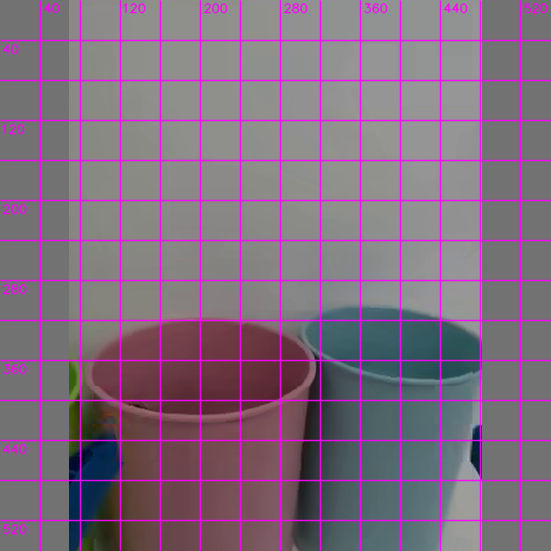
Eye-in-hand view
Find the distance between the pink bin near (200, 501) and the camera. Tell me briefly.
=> 0.289 m or so.
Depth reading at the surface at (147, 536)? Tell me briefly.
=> Roughly 0.305 m.
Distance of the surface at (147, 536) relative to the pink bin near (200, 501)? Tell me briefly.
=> About 0.052 m.
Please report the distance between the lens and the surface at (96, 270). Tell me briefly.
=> Close to 0.399 m.
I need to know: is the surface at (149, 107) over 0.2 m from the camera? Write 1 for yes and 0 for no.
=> 1
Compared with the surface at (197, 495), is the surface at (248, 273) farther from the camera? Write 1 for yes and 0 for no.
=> 1
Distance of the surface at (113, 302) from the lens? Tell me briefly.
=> Its depth is about 0.410 m.
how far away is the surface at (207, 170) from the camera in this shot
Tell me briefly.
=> Estimated at 0.405 m.
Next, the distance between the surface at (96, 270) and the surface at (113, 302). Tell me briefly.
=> 0.031 m or so.
